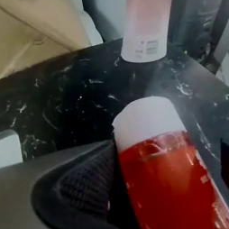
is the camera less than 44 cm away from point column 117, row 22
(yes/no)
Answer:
No
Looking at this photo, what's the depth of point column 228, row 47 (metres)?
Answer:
0.779 m
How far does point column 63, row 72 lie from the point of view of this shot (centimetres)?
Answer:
22.1 cm
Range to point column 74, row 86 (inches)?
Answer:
8.0 in
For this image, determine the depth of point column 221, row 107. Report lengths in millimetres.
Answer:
148 mm
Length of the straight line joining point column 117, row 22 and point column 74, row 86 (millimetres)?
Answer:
680 mm
